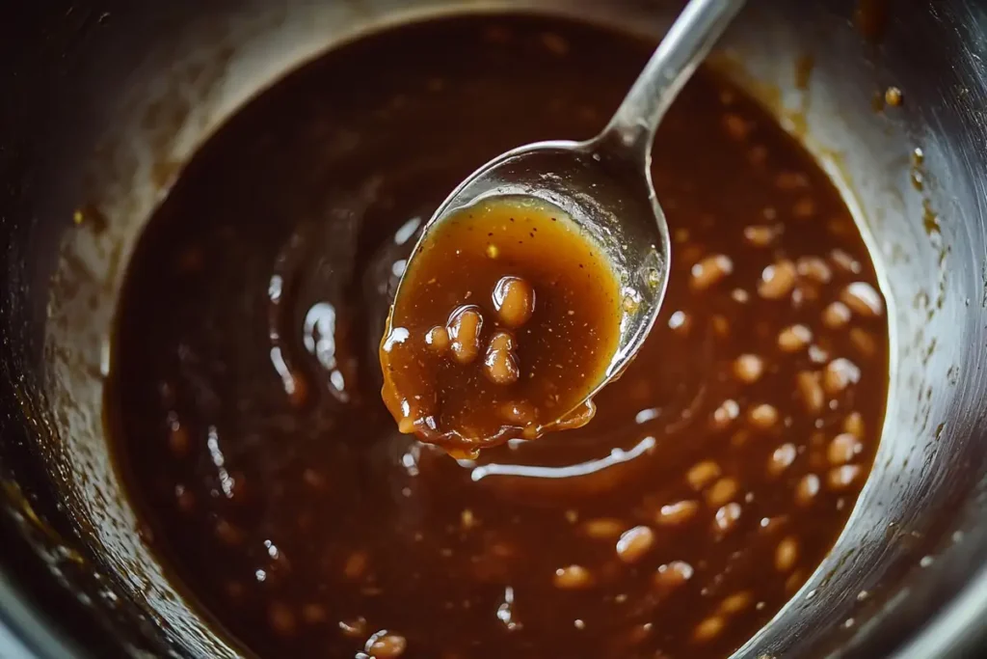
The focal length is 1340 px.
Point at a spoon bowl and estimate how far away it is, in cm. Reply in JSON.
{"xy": [597, 212], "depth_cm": 26.3}
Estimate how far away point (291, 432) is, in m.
0.272
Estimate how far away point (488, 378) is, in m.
0.250
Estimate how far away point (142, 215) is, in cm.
29.4
